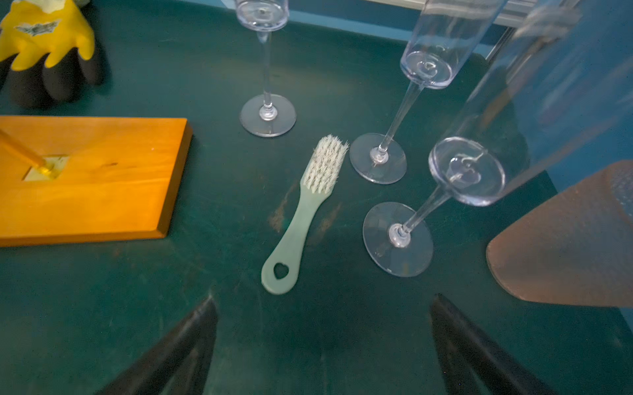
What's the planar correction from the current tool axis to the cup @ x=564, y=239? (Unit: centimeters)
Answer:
Shift 18.7 cm right and 2.6 cm down.
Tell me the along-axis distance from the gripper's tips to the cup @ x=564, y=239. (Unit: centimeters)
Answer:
I'd say 6.6 cm.
